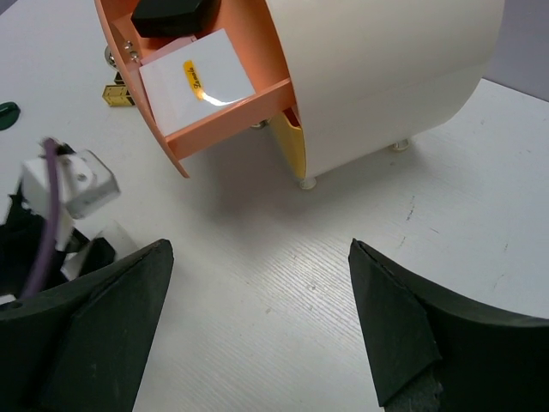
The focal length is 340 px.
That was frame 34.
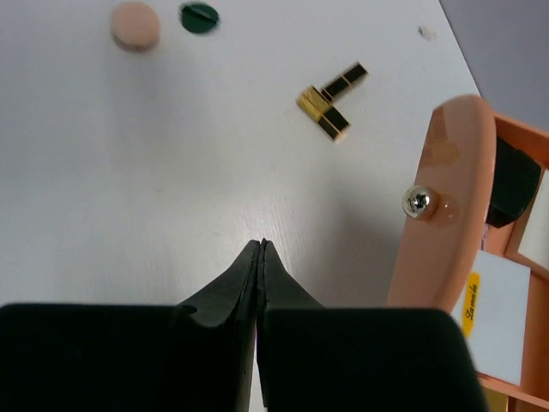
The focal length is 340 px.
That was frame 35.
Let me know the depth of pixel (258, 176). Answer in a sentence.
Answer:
It's roughly 0.420 m from the lens.
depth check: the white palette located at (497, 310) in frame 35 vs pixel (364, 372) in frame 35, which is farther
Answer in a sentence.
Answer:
The white palette located at (497, 310) in frame 35 is the farther one.
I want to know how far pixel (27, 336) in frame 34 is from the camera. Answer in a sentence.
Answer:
It's 0.063 m away.
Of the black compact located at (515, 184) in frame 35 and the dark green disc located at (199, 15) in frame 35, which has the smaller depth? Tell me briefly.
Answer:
The black compact, I think.
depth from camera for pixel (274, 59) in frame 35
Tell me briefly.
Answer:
Looks like 0.472 m.
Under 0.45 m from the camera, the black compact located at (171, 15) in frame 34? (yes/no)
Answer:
yes
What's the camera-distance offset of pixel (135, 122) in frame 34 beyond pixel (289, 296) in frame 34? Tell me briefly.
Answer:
0.122 m farther.
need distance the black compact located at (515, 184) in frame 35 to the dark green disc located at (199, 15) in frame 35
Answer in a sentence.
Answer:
That's roughly 0.430 m.
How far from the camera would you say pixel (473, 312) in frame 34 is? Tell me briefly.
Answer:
About 0.073 m.
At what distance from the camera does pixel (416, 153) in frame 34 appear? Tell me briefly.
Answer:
0.423 m from the camera.
